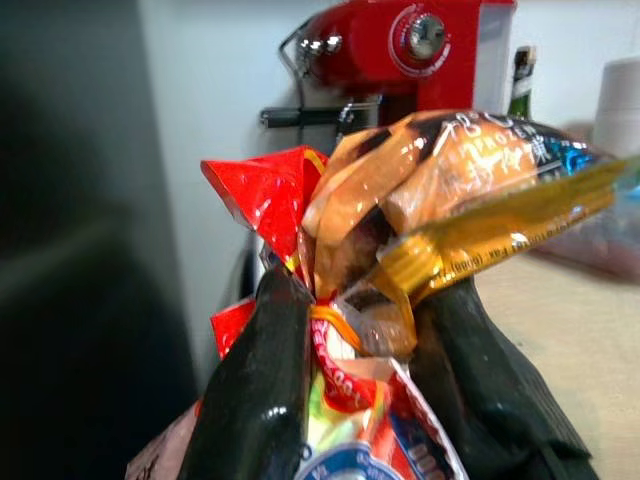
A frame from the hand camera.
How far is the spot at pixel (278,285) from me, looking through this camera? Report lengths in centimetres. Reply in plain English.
It's about 7.9 cm away.
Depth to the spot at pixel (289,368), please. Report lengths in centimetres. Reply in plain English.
6.4 cm.
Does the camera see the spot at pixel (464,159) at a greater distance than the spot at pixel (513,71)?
No
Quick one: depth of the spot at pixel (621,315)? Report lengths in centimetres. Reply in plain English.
Maybe 29.7 cm.
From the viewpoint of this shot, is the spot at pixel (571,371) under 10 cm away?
No
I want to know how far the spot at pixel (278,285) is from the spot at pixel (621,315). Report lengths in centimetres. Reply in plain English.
About 31.8 cm.
